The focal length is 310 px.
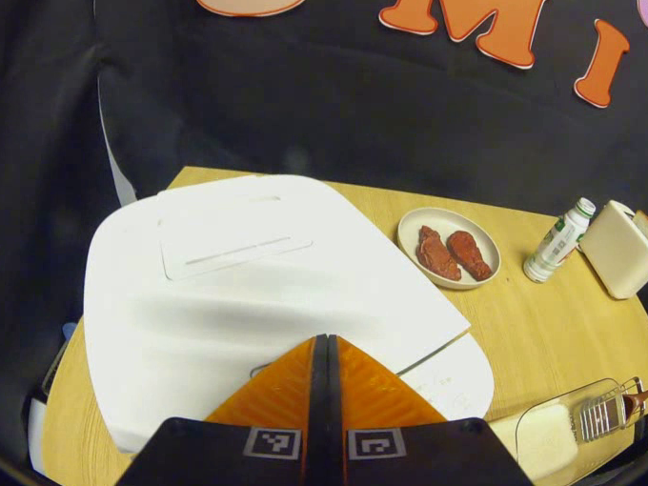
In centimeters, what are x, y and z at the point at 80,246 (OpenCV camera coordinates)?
(-71.9, 2.9, 69.3)

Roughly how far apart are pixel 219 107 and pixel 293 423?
672 mm

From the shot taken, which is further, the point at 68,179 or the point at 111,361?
the point at 68,179

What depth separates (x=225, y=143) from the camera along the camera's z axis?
0.66 meters

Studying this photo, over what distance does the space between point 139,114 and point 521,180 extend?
990 mm

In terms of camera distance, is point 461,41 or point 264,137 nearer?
point 461,41

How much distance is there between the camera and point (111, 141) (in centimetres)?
66.5

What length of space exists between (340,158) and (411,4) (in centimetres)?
40.8

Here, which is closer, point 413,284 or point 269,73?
point 413,284

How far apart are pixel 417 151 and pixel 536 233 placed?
1.149 ft

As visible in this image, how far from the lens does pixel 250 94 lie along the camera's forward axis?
0.55 meters

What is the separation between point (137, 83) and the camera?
1.775 ft

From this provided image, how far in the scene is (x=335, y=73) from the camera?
0.49 meters

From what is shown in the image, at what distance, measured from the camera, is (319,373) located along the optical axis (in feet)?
0.38

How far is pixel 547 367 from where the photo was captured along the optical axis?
330mm

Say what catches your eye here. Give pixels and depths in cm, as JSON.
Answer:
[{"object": "lidded rice cooker", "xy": [249, 293], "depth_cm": 18.2}]

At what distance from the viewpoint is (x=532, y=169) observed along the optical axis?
59.8 centimetres

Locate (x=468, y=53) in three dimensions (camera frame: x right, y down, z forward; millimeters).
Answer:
(274, -398, 421)
